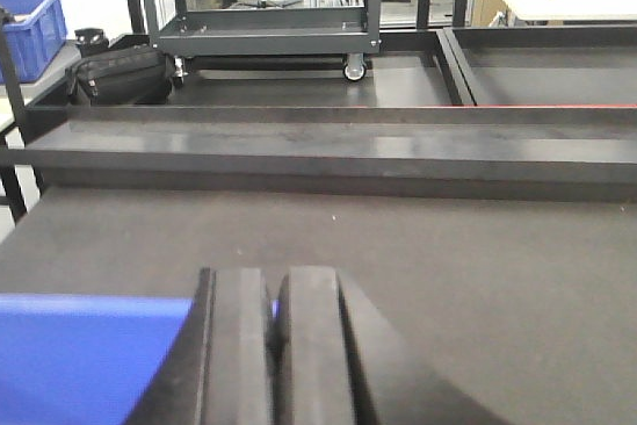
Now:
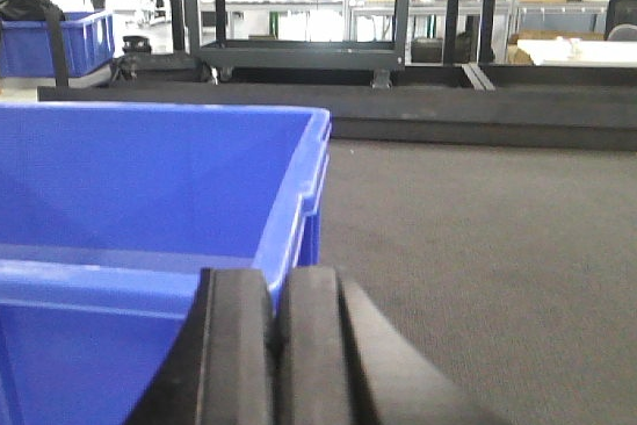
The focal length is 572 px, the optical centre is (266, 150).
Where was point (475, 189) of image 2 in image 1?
[463, 283]
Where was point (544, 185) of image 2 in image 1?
[532, 271]
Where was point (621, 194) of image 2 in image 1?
[608, 284]
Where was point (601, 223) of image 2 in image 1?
[590, 339]
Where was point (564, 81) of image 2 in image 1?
[540, 47]
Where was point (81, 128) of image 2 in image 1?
[50, 332]
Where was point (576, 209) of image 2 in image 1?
[565, 315]
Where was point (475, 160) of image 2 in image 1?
[460, 228]
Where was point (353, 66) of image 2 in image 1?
[325, 51]
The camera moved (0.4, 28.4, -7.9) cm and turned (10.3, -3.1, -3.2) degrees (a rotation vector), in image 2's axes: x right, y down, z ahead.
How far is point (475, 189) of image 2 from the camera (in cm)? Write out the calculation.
Match in image 1: (463, 283)
Lens distortion: small
Corrected for the turn = (463, 283) rotated by (-10.3, 3.1, 3.2) degrees = (501, 415)
Shift in y = 415 - 189 = 226 px
Pixels from centre = 415 - 150 = 265 px
Depth = (focal length * move down - pixels from centre * move ahead) / shift = (572 * 28.4 - 265 * (-7.9)) / 226 = (16244.8 - (-2093.5)) / 226 = 18338.3 / 226 = 81.1 cm
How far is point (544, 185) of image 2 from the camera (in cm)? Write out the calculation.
Match in image 1: (532, 271)
Lens distortion: small
Corrected for the turn = (532, 271) rotated by (-10.3, 3.1, 3.2) degrees = (577, 406)
Shift in y = 406 - 185 = 221 px
Pixels from centre = 406 - 150 = 256 px
Depth = (focal length * move down - pixels from centre * move ahead) / shift = (572 * 28.4 - 256 * (-7.9)) / 221 = (16244.8 - (-2022.4)) / 221 = 18267.2 / 221 = 82.7 cm
